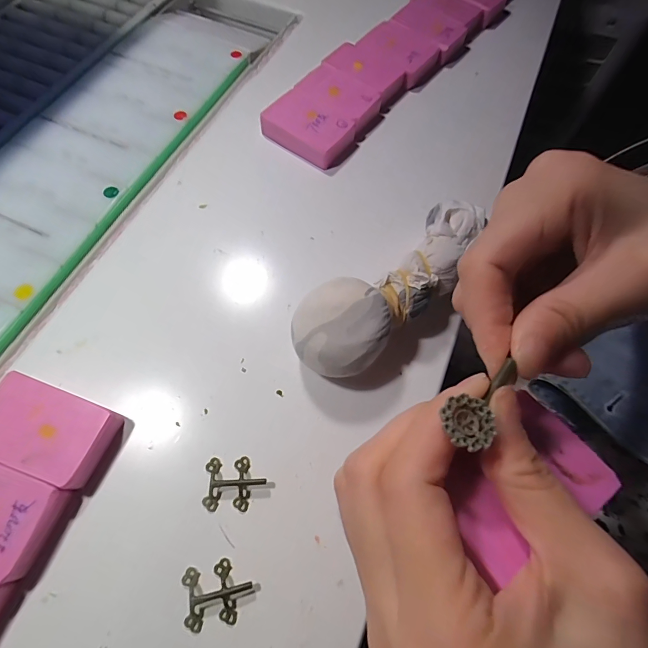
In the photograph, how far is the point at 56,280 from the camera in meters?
0.26

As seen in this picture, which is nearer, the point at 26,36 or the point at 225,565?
the point at 225,565

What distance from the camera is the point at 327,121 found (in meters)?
0.32

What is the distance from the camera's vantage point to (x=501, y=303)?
0.13m

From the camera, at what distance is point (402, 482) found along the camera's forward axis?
0.324 ft

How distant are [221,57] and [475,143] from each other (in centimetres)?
30.2

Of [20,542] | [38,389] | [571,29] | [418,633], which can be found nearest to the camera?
[418,633]

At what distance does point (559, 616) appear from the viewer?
0.299 ft

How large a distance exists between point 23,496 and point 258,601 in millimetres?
131

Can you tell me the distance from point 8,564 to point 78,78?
15.05 inches

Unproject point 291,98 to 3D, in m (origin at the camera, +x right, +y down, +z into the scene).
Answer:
(-0.028, -0.194, 0.324)

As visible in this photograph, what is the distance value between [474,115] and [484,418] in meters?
0.43

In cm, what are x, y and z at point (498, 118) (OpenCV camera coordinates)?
(19.9, -23.4, 42.8)

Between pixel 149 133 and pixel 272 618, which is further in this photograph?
pixel 149 133

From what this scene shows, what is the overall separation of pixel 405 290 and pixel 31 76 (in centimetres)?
39.8

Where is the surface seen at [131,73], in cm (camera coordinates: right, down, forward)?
(-17.6, -22.9, 34.3)

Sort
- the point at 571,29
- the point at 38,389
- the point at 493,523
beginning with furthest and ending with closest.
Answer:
the point at 571,29 > the point at 38,389 > the point at 493,523

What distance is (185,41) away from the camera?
0.37 m

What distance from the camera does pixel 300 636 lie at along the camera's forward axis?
187mm

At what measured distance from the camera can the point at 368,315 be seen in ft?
0.70

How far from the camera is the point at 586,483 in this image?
0.13 m

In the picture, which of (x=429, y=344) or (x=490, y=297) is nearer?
(x=490, y=297)

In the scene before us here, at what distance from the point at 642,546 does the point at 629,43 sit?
71.6cm
